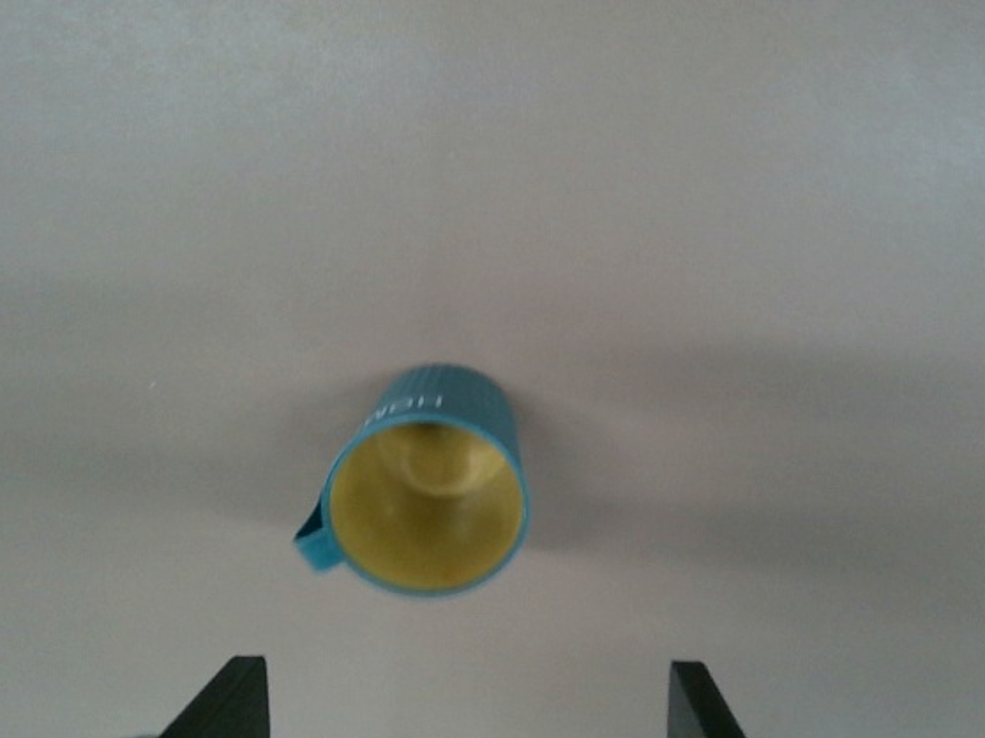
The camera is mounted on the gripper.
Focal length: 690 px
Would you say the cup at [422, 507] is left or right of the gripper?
Should be left.
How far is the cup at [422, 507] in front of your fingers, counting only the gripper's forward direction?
Roughly 0.195 meters ahead of the tips.
